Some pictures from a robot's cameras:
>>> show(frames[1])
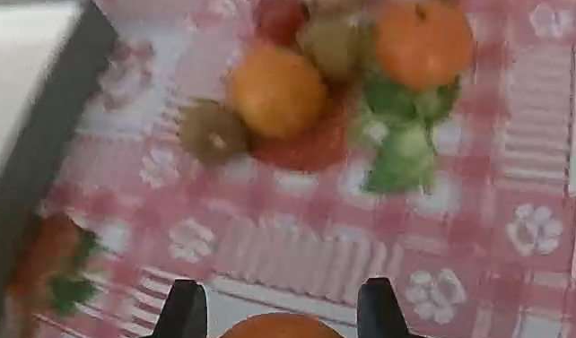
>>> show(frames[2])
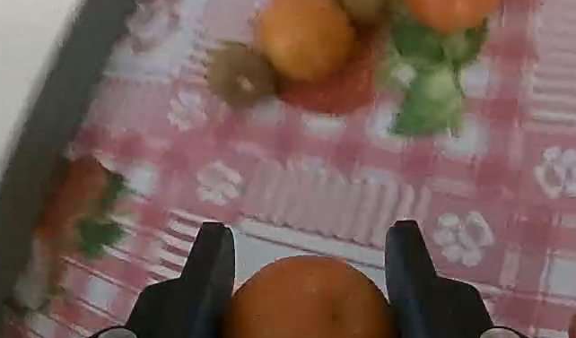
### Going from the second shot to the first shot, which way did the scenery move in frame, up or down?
down

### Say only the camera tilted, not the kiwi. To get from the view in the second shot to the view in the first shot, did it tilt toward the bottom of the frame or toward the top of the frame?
toward the top of the frame

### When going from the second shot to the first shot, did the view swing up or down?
up

